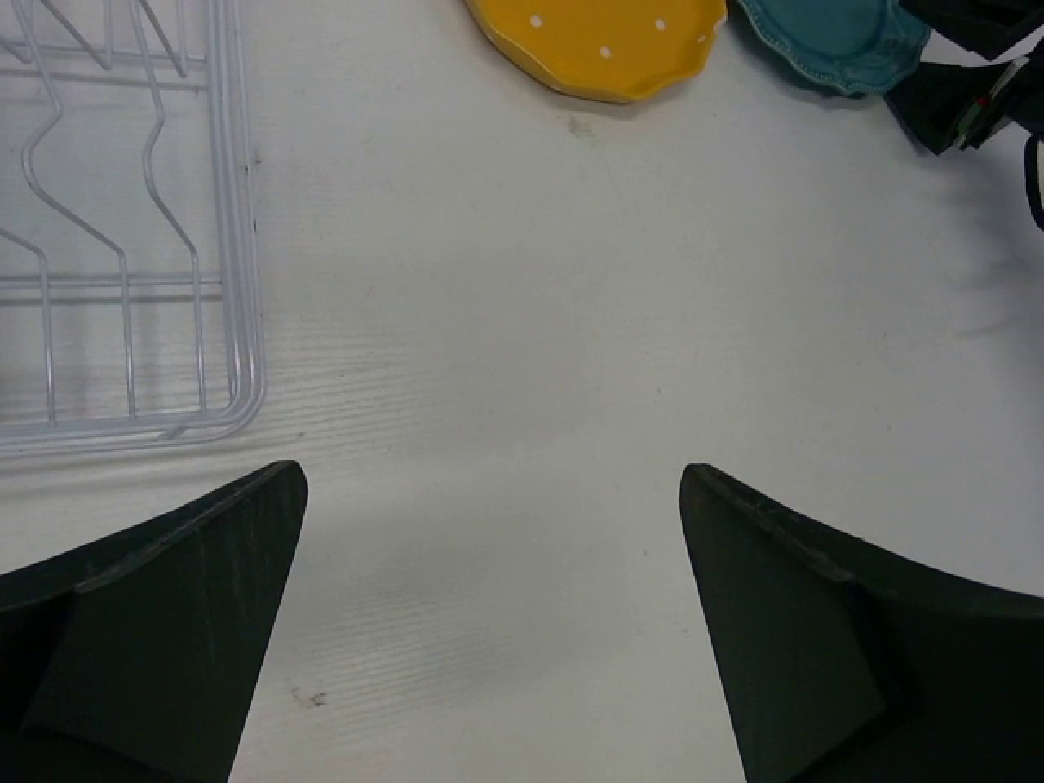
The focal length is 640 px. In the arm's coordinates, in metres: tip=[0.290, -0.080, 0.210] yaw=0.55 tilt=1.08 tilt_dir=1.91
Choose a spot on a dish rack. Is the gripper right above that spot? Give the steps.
Dish rack: pixel (132, 349)
Going straight down, the gripper lands at: (370, 490)
Error right in the picture ≈ -0.113 m
Error up in the picture ≈ 0.064 m
Picture right, in the arm's axes = (cos(yaw), sin(yaw)) = (cos(0.55), sin(0.55)) = (0.853, 0.523)
Picture up, in the arm's axes = (-sin(yaw), cos(yaw)) = (-0.523, 0.853)
Move = error right × picture right + error up × picture up = -0.113 × (0.853, 0.523) + 0.064 × (-0.523, 0.853) = (-0.130, -0.005) m
Goal = tip + move = (0.290, -0.080) + (-0.130, -0.005) = (0.160, -0.085) m
Length of the move = √((-0.130)² + (-0.005)²) = 0.130 m
Lined up (within 0.02 m)? 0.130 ≥ 0.02, so no
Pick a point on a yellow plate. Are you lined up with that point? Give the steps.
Yellow plate: pixel (604, 49)
Going straight down, the gripper lands at: (370, 490)
Error right in the picture ≈ 0.128 m
Error up in the picture ≈ 0.272 m
Picture right, in the arm's axes = (cos(yaw), sin(yaw)) = (cos(0.55), sin(0.55)) = (0.853, 0.523)
Picture up, in the arm's axes = (-sin(yaw), cos(yaw)) = (-0.523, 0.853)
Move = error right × picture right + error up × picture up = 0.128 × (0.853, 0.523) + 0.272 × (-0.523, 0.853) = (-0.033, 0.299) m
Goal = tip + move = (0.290, -0.080) + (-0.033, 0.299) = (0.257, 0.219) m
Length of the move = √((-0.033)² + 0.299²) = 0.301 m
Lined up (within 0.02 m)? 0.301 ≥ 0.02, so no
